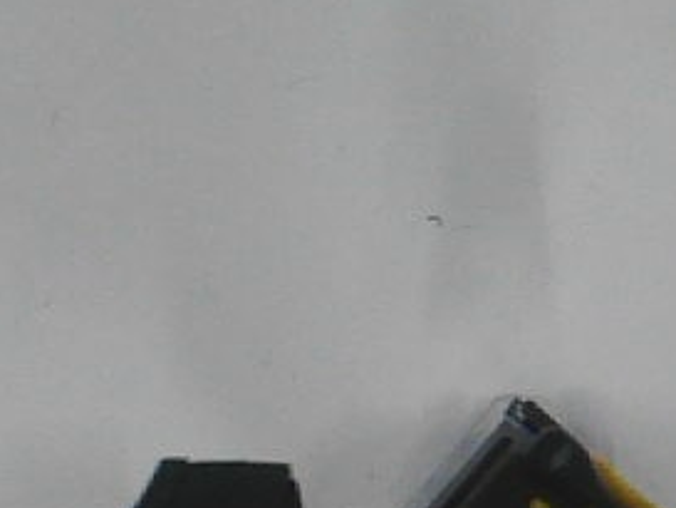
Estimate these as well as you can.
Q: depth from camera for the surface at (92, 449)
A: approximately 17.4 cm
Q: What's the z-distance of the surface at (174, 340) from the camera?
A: approximately 17.3 cm
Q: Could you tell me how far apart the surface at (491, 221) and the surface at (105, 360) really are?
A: approximately 5.6 cm
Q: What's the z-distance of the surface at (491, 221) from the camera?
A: approximately 16.9 cm
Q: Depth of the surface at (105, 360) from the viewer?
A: approximately 17.4 cm
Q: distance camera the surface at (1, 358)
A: approximately 17.5 cm
